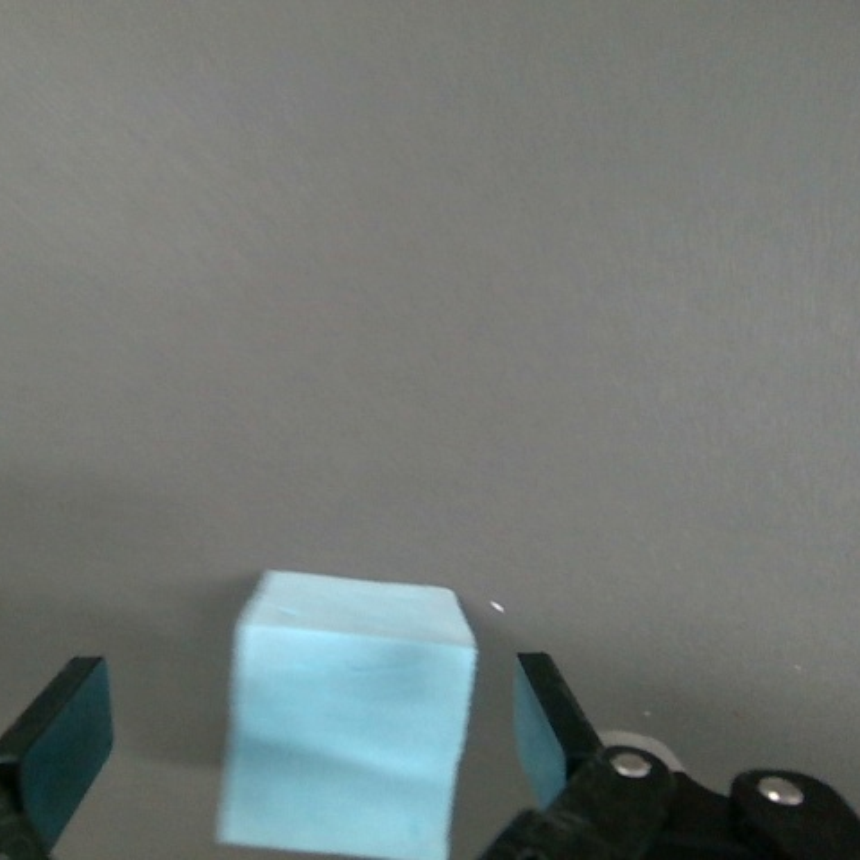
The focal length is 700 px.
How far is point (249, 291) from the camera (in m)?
0.233
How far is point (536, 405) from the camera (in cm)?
23.1
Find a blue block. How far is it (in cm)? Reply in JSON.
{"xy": [348, 717], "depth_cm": 18.5}
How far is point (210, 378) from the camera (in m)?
0.235
